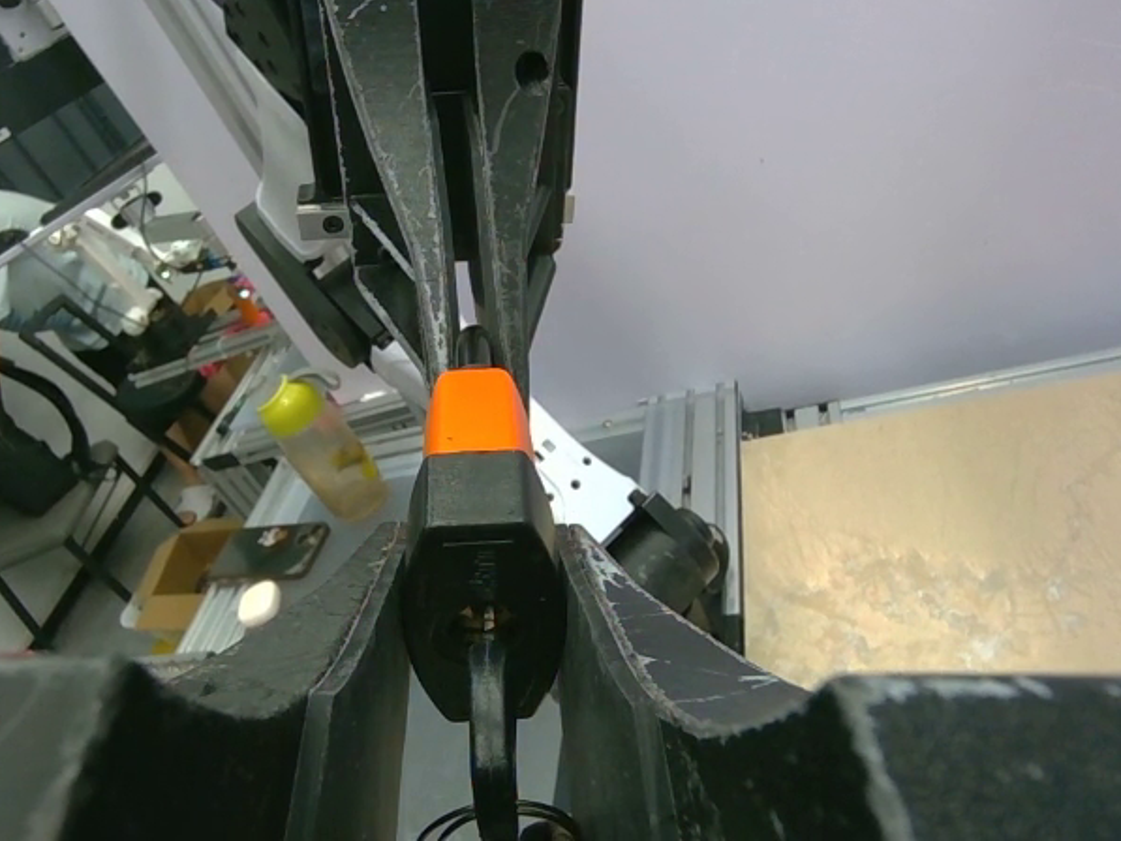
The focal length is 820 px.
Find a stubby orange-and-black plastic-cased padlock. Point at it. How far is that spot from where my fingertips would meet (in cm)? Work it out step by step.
Where the fingertips would meet: at (487, 546), depth ≈ 14.8 cm
Stubby orange-and-black plastic-cased padlock: at (485, 586), depth ≈ 11.2 cm
Forward = object depth − fingertip depth = 11.2 − 14.8 = -3.6 cm
Right of the fingertips ≈ 0.0 cm
Down from the fingertips ≈ -0.1 cm
Distance = √(forward² + right² + down²) = √((-3.6)² + 0.0² + (-0.1)²) = 3.6 cm
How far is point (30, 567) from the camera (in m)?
2.473
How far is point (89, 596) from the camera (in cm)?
258.4
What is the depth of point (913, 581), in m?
0.566
